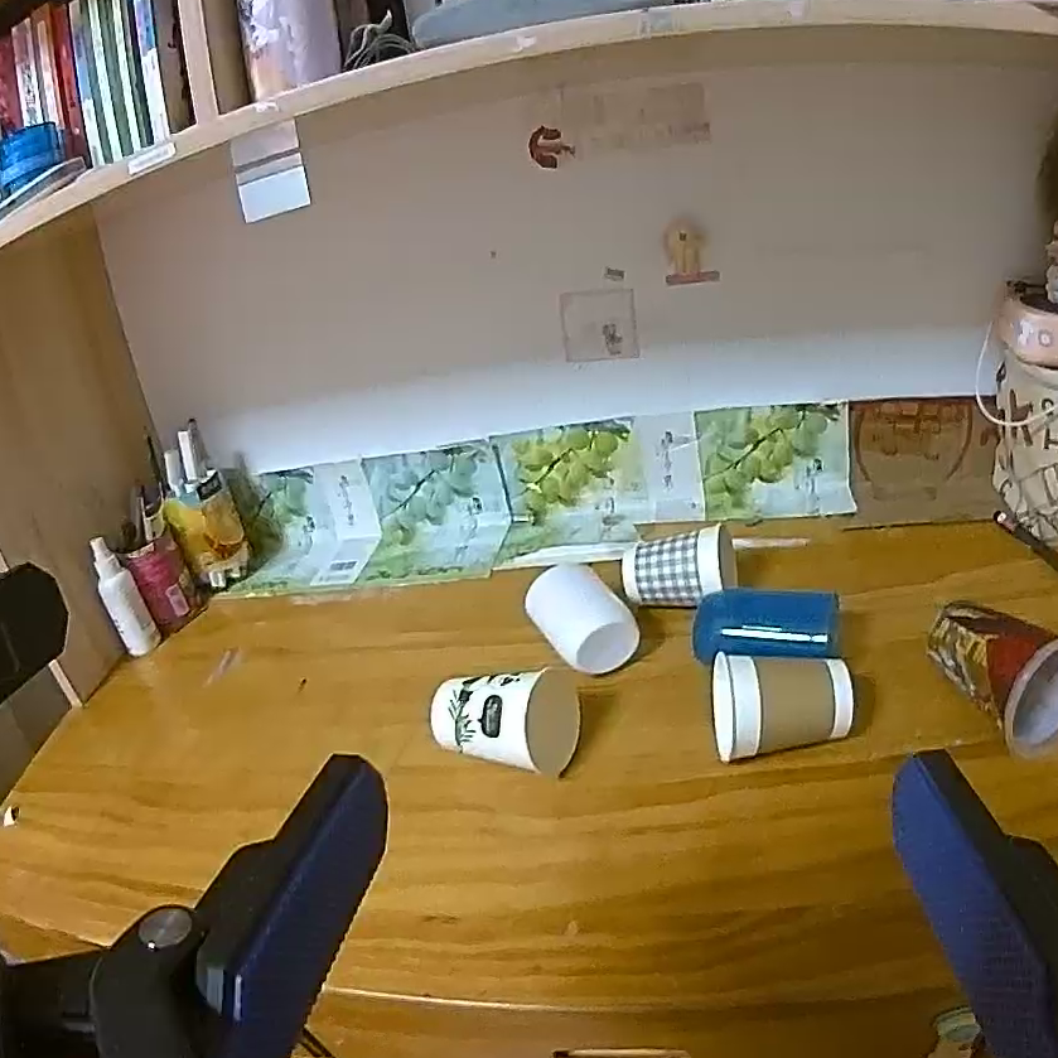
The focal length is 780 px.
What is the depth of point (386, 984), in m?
0.378
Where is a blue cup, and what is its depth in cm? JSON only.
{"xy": [767, 626], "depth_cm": 54.0}
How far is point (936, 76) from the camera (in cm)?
57.9
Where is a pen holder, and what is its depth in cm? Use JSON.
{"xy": [178, 547], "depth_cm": 74.7}
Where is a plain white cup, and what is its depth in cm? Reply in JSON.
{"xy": [581, 617], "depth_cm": 58.4}
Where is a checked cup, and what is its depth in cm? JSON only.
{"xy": [679, 566], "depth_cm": 62.8}
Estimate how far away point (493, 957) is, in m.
0.391
